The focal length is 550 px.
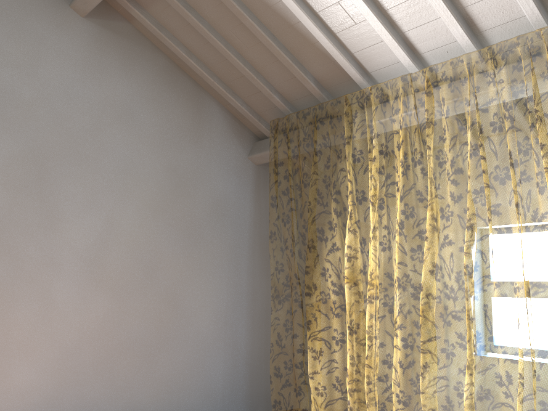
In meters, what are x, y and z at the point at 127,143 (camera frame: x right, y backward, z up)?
(-1.18, -4.41, 0.50)

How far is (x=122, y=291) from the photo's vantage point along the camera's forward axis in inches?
168

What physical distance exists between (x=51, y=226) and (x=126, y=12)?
1.85 m

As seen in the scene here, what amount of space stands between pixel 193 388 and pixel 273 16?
3.03 metres

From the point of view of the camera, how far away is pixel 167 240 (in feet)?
14.9

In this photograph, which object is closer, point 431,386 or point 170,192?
point 170,192

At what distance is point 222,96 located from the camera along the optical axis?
4840 millimetres

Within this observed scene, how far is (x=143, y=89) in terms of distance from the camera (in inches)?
180

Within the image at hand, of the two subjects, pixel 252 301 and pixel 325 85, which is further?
pixel 252 301

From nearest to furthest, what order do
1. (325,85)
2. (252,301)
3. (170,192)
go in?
(325,85) < (170,192) < (252,301)

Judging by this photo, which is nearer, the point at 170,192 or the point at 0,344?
the point at 0,344

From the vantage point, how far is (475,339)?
448 inches

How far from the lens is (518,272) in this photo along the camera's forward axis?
10.1 m

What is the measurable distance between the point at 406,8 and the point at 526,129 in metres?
8.89

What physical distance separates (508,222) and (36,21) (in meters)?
9.98

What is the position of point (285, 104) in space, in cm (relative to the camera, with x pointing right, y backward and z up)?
(10, -464, 86)

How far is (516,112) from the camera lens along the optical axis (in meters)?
11.2

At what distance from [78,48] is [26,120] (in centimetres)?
73

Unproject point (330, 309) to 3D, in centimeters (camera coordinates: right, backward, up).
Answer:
(146, -1429, -270)

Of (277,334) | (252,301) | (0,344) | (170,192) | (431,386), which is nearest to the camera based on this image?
(0,344)

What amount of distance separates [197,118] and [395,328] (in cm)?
1165

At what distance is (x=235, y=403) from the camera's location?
4.83 meters

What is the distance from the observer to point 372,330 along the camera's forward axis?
20.8 meters
